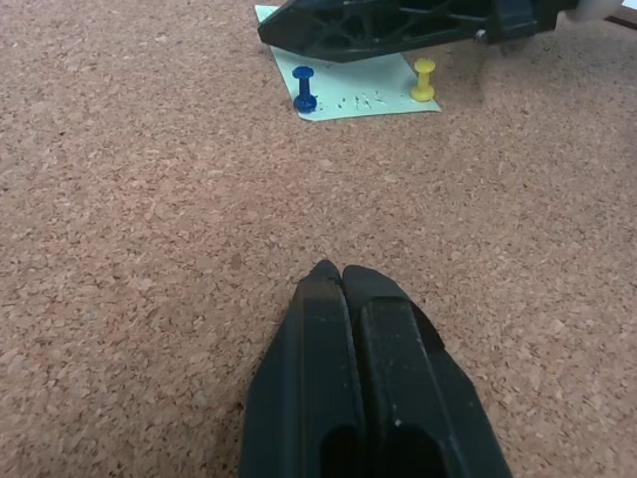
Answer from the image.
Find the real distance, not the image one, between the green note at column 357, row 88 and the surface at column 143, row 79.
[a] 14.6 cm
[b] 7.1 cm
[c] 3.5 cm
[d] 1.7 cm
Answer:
[b] 7.1 cm
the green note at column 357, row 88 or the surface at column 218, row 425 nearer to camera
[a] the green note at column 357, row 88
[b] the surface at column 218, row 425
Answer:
[b] the surface at column 218, row 425
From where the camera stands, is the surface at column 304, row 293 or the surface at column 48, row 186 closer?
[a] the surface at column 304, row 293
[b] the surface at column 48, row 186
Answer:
[a] the surface at column 304, row 293
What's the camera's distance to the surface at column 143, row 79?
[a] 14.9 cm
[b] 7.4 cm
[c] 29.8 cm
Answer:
[a] 14.9 cm
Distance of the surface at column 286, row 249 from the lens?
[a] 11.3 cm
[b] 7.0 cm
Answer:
[a] 11.3 cm
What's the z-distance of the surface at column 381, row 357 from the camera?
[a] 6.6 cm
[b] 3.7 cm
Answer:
[a] 6.6 cm
